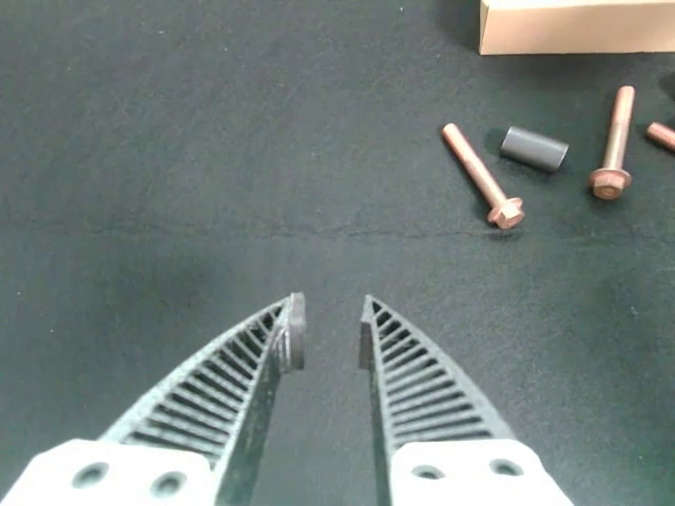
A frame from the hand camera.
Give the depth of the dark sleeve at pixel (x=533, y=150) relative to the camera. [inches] 10.7 in.
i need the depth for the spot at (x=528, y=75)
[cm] 30.1 cm.
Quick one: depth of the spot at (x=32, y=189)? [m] 0.351 m.
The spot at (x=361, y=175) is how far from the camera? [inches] 11.9 in.
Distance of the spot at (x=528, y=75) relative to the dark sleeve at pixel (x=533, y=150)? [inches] 2.4 in.
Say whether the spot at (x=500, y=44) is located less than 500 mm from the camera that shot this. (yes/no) Yes.
